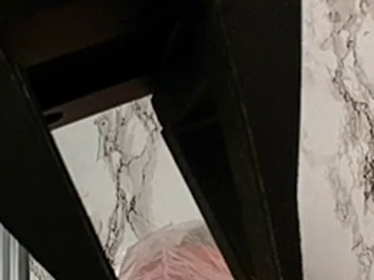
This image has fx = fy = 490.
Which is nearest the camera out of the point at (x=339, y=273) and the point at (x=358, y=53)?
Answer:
the point at (x=339, y=273)
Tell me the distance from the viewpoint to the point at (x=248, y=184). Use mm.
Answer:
about 98 mm
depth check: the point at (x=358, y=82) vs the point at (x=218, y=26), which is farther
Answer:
the point at (x=358, y=82)
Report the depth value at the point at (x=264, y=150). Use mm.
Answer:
about 94 mm
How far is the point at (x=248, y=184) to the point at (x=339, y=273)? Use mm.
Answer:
about 276 mm
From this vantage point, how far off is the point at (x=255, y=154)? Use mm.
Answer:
about 94 mm
